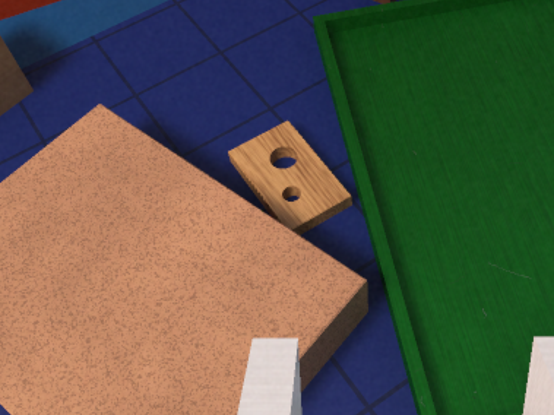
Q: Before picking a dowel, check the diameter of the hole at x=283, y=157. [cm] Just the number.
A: 1.5
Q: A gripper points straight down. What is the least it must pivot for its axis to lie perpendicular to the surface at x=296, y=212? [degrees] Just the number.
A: 0
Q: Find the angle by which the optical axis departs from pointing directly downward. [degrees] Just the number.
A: 35
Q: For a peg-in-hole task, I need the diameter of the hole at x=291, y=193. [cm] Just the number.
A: 1.0
